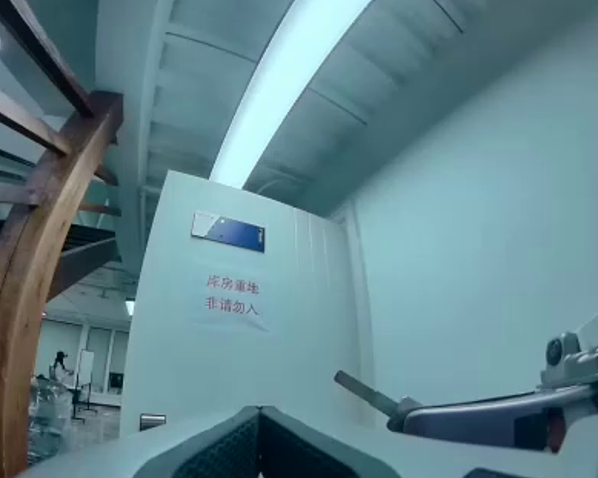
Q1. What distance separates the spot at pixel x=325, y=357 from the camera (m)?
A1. 0.812 metres.

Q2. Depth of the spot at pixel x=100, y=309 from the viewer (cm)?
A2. Approximately 309.0 centimetres.

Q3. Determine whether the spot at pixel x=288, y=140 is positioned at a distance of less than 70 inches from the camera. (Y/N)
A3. Y

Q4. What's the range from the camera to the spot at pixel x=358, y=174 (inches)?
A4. Estimated at 50.5 inches.

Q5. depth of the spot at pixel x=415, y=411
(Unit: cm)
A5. Depth: 10.8 centimetres.

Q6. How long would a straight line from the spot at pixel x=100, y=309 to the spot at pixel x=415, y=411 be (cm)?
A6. 478.2 centimetres

